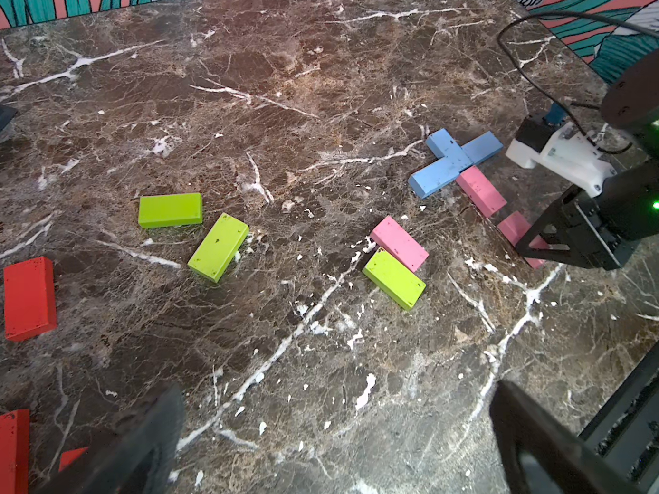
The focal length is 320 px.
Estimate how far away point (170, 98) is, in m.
0.40
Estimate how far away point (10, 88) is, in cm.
37.4
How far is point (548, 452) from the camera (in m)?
0.07
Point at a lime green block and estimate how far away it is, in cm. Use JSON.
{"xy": [386, 270], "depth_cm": 33.1}
